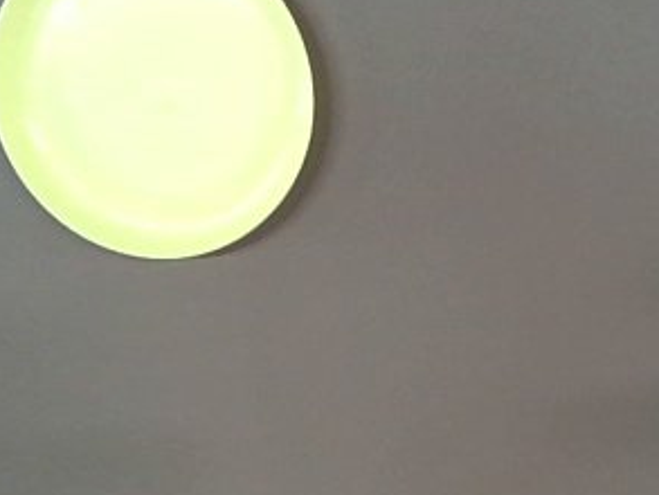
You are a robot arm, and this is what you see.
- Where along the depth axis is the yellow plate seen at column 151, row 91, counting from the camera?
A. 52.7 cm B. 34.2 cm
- A
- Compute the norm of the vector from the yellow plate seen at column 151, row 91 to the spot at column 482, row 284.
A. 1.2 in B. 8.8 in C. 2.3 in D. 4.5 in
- B
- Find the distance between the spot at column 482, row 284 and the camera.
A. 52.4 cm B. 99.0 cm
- A
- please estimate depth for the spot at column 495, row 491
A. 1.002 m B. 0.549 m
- B
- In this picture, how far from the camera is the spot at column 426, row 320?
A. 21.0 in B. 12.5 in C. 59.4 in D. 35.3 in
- A
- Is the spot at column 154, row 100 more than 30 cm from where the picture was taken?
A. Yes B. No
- A
